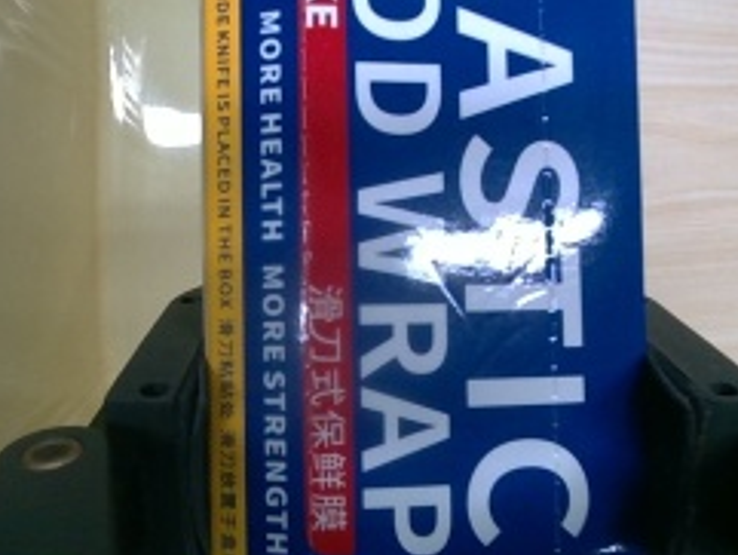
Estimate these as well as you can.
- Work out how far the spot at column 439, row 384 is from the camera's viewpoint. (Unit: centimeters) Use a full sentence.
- The camera sees the spot at column 439, row 384 at a depth of 8.0 cm.
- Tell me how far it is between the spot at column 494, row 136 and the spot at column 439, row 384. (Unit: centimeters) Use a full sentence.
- From the spot at column 494, row 136 to the spot at column 439, row 384 it is 3.1 cm.
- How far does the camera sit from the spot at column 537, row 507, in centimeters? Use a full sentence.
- The camera sees the spot at column 537, row 507 at a depth of 8.0 cm.
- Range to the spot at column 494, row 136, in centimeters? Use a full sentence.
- The range from the camera to the spot at column 494, row 136 is 8.3 cm.
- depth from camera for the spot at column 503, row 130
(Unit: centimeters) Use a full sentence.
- In camera coordinates, the spot at column 503, row 130 has a depth of 8.4 cm.
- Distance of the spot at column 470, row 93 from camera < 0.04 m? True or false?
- False
